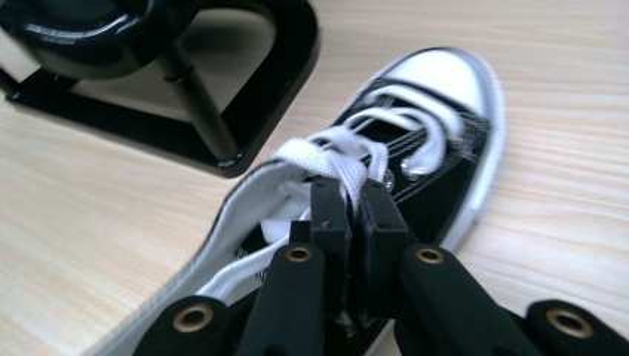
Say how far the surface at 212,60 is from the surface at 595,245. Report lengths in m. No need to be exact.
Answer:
0.30 meters
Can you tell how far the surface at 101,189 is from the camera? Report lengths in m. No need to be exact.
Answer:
0.23 meters
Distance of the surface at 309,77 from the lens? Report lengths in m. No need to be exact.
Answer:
0.26 meters
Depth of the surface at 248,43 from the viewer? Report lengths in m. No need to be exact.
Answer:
0.30 meters
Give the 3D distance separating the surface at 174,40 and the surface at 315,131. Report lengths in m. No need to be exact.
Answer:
0.11 meters
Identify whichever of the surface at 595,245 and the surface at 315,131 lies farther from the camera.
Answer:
the surface at 315,131
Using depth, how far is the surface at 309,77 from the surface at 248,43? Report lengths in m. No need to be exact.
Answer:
0.09 meters
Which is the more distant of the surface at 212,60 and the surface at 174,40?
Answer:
the surface at 212,60
